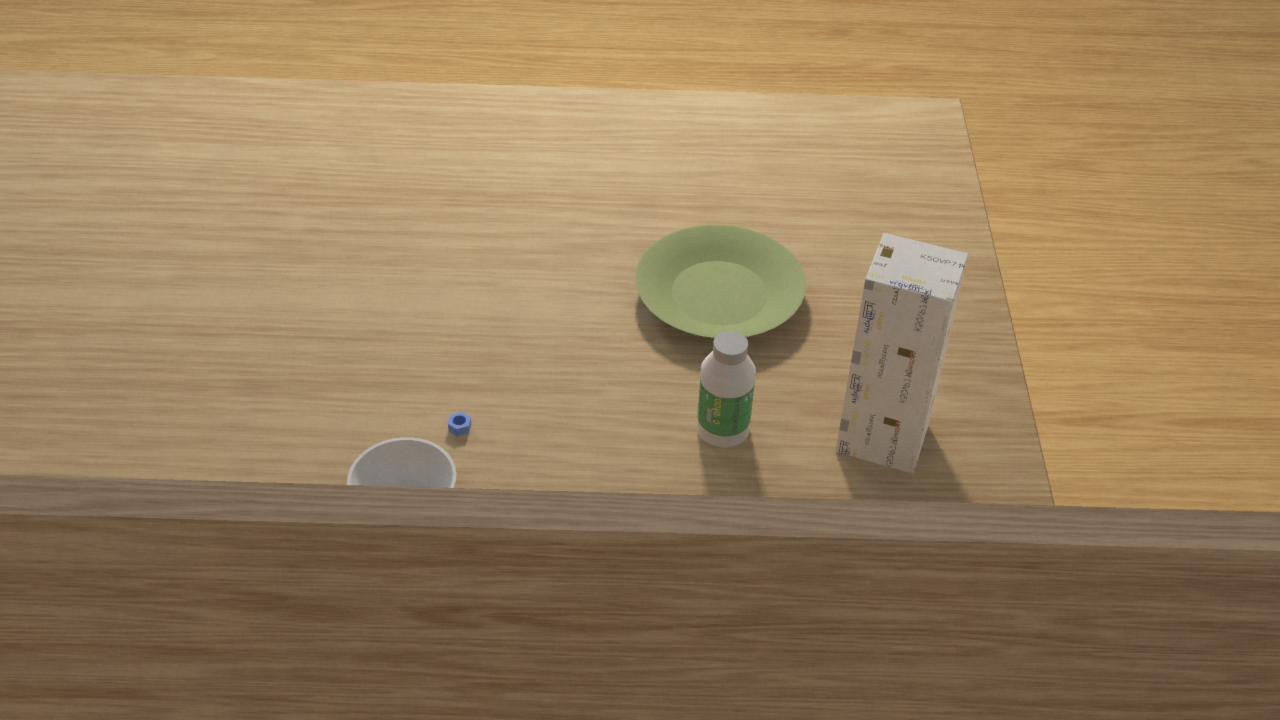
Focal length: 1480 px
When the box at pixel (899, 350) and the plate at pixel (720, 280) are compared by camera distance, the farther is the plate.
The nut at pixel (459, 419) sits 1.36 meters from the camera.
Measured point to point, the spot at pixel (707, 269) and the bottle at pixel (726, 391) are 0.25 meters apart.
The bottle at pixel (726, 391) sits 1.30 meters from the camera.
